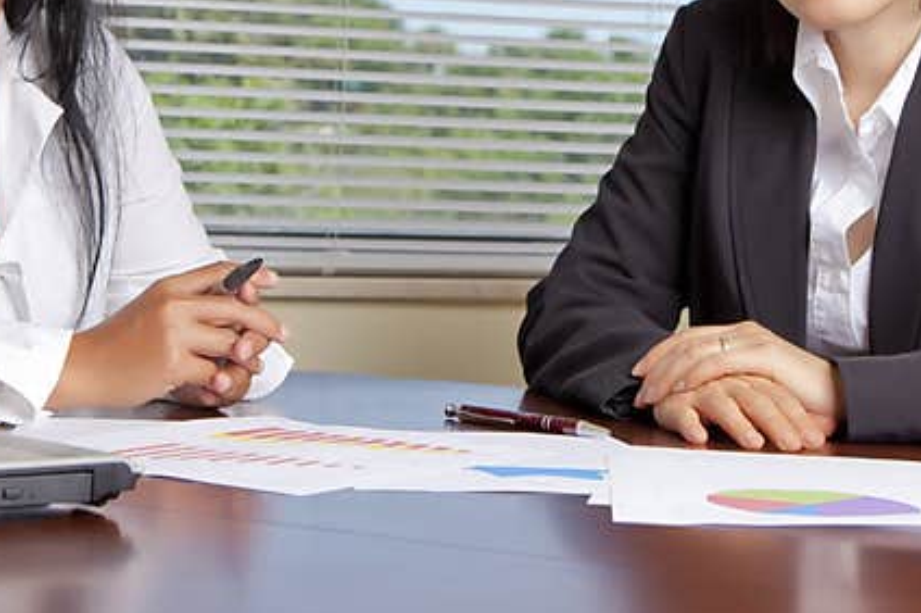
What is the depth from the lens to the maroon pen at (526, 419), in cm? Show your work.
Edges: (443, 413), (604, 431)
True span across the view: about 11.6 cm
Span in the image = sqrt((604 - 443)^2 + (431 - 413)^2) = 162 px
Focal length: about 2090 px
Depth = focal length * true span / span in the image = 2090 * 11.6 / 162 = 149.7 cm
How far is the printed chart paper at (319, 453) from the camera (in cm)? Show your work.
Edges: (28, 431), (607, 469)
True span across the view: about 35.0 cm
Span in the image = sqrt((607 - 28)^2 + (469 - 431)^2) = 580 px
Depth = focal length * true span / span in the image = 2090 * 35.0 / 580 = 126.1 cm
